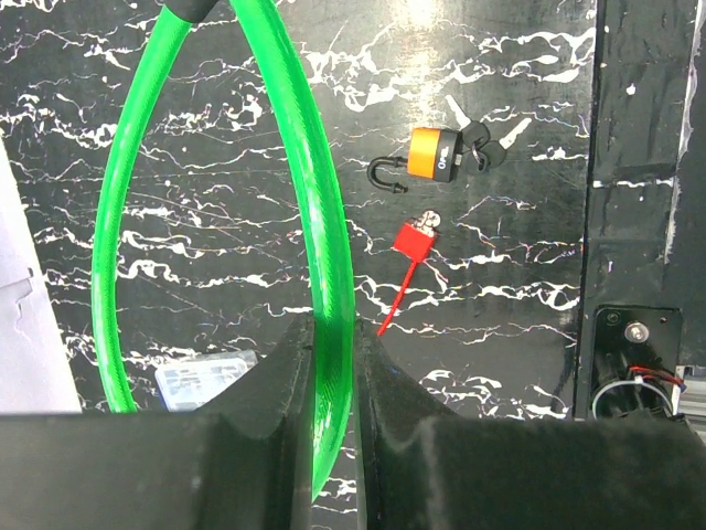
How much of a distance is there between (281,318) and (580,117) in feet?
1.218

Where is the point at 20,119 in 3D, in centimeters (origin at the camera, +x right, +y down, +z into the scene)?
(-42.8, -18.7, 59.8)

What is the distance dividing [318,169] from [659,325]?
431 mm

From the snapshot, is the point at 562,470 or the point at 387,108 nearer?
the point at 562,470

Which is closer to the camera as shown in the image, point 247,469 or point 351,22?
point 247,469

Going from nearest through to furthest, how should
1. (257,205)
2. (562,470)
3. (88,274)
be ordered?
(562,470) → (257,205) → (88,274)

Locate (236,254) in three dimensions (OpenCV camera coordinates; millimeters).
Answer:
(-137, -12, 558)

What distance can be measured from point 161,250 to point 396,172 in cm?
31.6

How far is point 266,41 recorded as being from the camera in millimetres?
129

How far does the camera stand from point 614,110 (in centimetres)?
39.9

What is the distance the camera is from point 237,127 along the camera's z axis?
19.98 inches

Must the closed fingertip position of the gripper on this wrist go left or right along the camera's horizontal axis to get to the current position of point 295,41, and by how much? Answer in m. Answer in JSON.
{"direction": "left", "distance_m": 0.050}

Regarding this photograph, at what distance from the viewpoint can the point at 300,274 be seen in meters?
0.539

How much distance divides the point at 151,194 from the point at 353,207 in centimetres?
25.6

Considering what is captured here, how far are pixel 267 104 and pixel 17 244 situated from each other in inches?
17.67

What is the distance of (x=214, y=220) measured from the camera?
0.553 meters

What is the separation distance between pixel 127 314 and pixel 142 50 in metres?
0.339

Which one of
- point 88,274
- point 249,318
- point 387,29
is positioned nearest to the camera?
point 387,29

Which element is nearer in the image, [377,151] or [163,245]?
[377,151]

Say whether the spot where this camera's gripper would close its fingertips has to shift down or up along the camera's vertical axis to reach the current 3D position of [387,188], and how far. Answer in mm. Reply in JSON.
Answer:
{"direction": "up", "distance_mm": 94}

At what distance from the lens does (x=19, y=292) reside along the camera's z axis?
670mm

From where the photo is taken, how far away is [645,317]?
442 mm

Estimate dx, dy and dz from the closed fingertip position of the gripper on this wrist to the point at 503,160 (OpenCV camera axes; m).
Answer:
(0.142, -0.113, 0.285)

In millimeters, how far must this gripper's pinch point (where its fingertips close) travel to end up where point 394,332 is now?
383

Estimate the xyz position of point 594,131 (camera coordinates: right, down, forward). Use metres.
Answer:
(0.207, -0.114, 0.413)

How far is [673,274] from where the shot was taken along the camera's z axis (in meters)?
0.421

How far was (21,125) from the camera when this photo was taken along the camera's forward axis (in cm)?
60.0
